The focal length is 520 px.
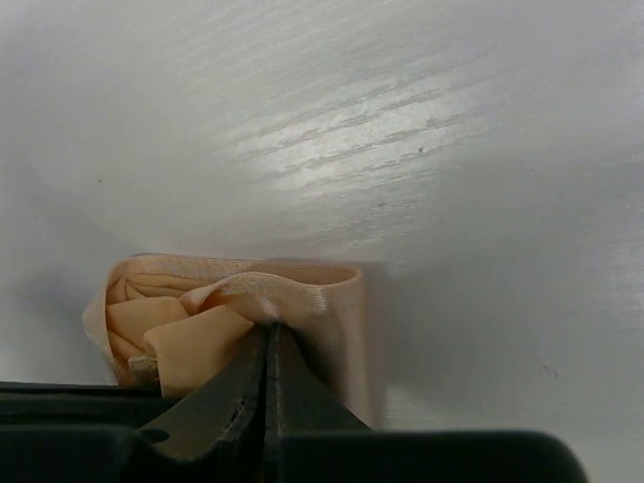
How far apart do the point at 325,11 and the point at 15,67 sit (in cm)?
10.7

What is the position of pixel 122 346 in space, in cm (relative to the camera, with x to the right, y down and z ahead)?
(-5.8, 3.1, 14.7)

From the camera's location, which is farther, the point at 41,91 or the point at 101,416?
the point at 41,91

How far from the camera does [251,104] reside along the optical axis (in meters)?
0.137

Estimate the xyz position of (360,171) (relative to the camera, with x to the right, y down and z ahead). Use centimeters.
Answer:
(0.9, -1.7, 13.1)

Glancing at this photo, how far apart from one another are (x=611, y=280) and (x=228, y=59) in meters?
0.105

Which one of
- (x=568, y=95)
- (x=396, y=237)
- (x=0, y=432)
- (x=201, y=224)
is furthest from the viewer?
(x=201, y=224)

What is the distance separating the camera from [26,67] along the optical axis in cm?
16.2

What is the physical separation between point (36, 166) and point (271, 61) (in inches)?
3.75

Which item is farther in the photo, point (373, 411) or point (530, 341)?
point (373, 411)

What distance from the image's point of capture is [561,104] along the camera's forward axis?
0.111 metres

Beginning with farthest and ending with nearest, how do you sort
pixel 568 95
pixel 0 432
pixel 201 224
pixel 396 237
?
pixel 201 224
pixel 396 237
pixel 568 95
pixel 0 432

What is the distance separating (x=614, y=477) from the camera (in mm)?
126

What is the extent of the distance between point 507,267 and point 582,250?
1.6 centimetres

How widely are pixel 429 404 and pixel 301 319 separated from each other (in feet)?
0.138

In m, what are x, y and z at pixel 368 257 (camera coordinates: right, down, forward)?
(0.012, 0.004, 0.136)

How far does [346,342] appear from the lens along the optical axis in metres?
0.136

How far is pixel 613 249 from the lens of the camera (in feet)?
0.375

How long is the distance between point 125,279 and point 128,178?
0.031m

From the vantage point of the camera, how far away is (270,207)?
5.61 inches

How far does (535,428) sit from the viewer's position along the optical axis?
131 millimetres

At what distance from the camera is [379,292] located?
13.7 centimetres

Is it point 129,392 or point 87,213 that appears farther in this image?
point 87,213
